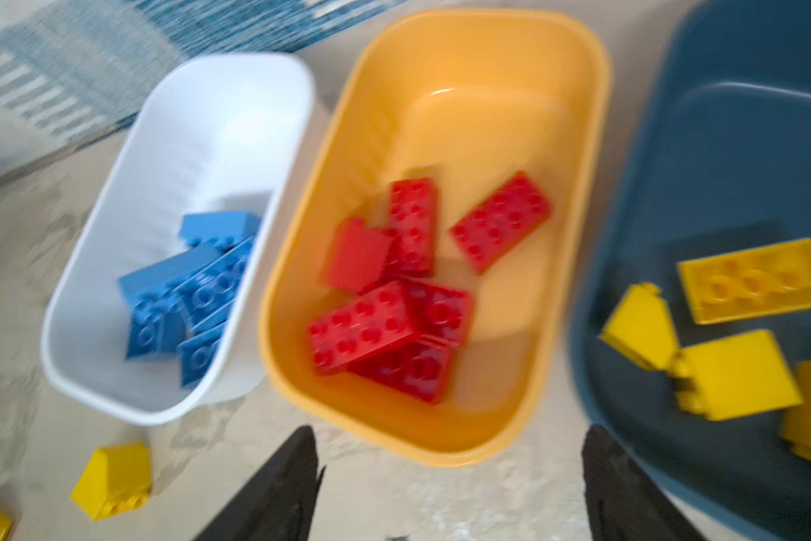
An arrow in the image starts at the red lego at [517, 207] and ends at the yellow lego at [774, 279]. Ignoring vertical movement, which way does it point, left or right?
right
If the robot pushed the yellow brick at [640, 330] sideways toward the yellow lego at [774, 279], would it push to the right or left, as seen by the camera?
right
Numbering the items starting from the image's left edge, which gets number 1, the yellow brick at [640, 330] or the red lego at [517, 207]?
the red lego
